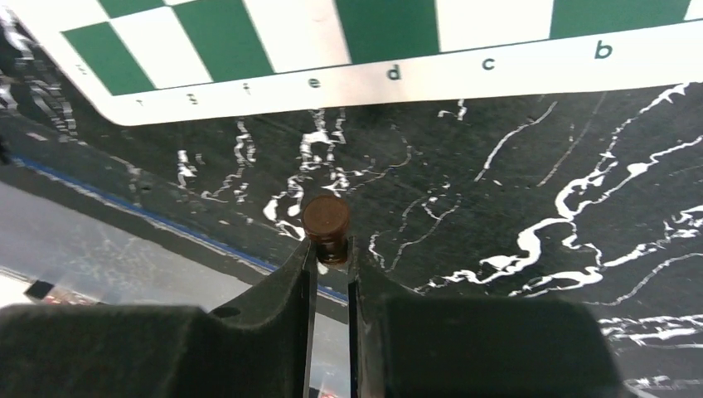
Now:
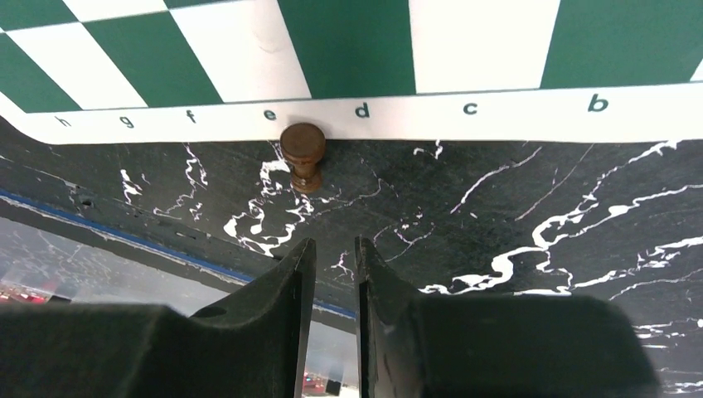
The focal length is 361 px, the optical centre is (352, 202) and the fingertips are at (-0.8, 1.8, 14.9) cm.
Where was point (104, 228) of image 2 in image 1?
[156, 217]
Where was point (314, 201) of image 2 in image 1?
[349, 175]
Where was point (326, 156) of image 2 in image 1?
[360, 124]
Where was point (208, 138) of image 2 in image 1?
[259, 111]
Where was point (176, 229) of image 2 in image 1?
[220, 216]
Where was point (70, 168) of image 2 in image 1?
[138, 152]
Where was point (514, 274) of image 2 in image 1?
[541, 252]
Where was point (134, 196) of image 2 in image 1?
[188, 179]
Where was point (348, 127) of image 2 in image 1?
[381, 91]
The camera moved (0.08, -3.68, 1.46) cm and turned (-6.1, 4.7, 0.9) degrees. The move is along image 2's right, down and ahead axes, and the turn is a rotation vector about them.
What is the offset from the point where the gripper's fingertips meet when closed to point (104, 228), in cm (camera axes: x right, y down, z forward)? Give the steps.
In image 1: (156, 217)
Lens distortion: small
Without the rotation = (156, 217) rotated by (6.1, -4.7, -0.9) degrees = (116, 182)
Disparity in y = 182 − 228 = -46 px
Pixels from centre = 182 − 202 = -20 px
Depth = (focal length × move down − pixels from centre × move ahead) ÷ disparity = (361 × (-3.68) − (-20) × 1.46) ÷ (-46) = (-1328.48 − (-29.2)) ÷ (-46) = -1299.28 ÷ (-46) = 28.2 cm
Right of the camera ≈ -19.6 cm
Down from the camera ≈ 2.0 cm
Offset = (right, down, depth) − fingertips = (-19.6, 2.0, 28.2) − (-0.8, 1.8, 14.9) = (-18.8, 0.2, 13.3) cm
Is that point where the fingertips would close? no
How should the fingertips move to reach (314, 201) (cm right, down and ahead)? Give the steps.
In image 1: (349, 175)
Lens distortion: small
Without the rotation = (349, 175) rotated by (6.1, -4.7, -0.9) degrees = (318, 136)
Disparity in y = 136 − 201 = -65 px
Pixels from centre = 136 − 202 = -66 px
Depth = (focal length × move down − pixels from centre × move ahead) ÷ disparity = (361 × (-3.68) − (-66) × 1.46) ÷ (-65) = (-1328.48 − (-96.36)) ÷ (-65) = -1232.12 ÷ (-65) = 19.0 cm
Right of the camera = (x − centre x) × depth ÷ focal length = (314 − 352) × 19.0 ÷ 361 = -2.0 cm
Down from the camera = (y − centre y) × depth ÷ focal length = (201 − 202) × 19.0 ÷ 361 = -0.1 cm
Offset = (right, down, depth) − fingertips = (-2.0, -0.1, 19.0) − (-0.8, 1.8, 14.9) = (-1.2, -1.9, 4.1) cm
Is that point where the fingertips would close? no
